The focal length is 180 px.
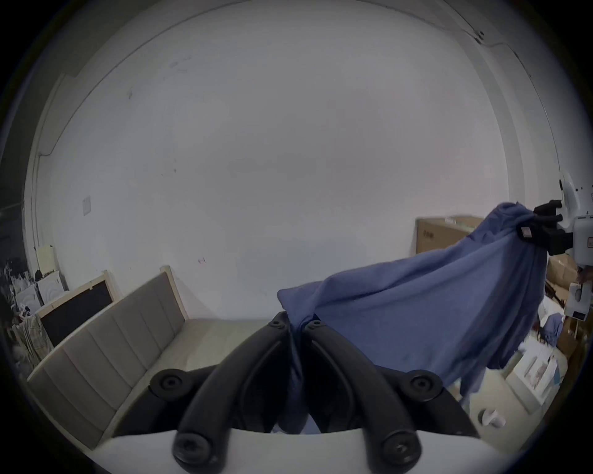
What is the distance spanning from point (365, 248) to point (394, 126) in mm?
711

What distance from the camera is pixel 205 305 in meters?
0.967

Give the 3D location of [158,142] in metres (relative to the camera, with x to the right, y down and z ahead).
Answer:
(-0.860, -0.594, 0.755)

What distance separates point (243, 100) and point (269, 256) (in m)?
0.874

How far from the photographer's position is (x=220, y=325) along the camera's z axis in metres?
0.903

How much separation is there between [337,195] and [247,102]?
69.9cm

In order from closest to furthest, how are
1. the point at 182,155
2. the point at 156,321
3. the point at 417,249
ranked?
the point at 156,321, the point at 182,155, the point at 417,249

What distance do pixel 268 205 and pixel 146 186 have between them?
824 millimetres

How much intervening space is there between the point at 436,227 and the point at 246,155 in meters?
1.027

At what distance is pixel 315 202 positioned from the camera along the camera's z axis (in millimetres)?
844

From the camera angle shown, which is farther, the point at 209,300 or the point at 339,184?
the point at 209,300

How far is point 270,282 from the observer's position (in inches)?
36.56

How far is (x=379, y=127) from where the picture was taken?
2.480 ft

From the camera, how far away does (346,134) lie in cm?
77.1

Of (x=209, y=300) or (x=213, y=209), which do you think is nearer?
(x=213, y=209)

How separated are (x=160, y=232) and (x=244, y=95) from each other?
0.939m

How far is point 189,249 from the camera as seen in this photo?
0.892 metres

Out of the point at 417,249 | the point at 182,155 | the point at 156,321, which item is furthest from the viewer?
the point at 417,249

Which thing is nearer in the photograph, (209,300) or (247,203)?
(247,203)

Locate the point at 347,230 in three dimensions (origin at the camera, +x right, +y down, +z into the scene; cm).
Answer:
(25.8, -3.6, 87.1)

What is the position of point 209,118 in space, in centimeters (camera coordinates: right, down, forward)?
(-48.1, -65.9, 74.6)

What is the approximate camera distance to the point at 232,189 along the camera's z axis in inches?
32.65

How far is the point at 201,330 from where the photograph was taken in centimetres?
84.9
